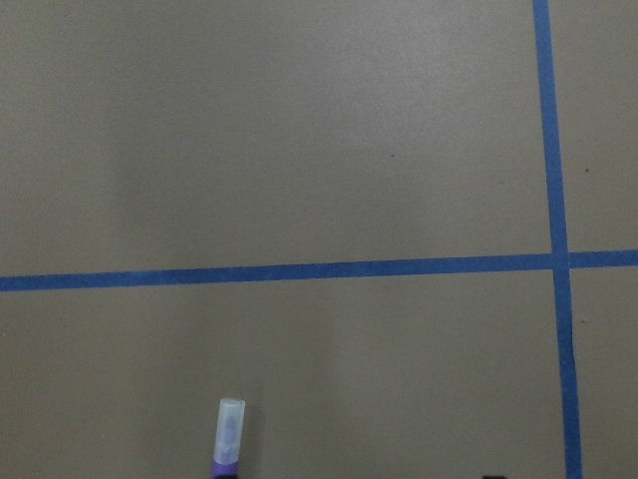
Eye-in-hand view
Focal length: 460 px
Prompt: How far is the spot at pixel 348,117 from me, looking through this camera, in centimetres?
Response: approx. 31cm

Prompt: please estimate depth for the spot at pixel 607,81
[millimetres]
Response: approx. 304mm

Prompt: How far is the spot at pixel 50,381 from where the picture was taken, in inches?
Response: approx. 12in

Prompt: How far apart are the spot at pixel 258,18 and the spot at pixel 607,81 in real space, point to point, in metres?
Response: approx. 0.24m

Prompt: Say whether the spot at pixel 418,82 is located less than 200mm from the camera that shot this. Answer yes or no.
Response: no

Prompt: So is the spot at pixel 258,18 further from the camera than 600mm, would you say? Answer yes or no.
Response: no

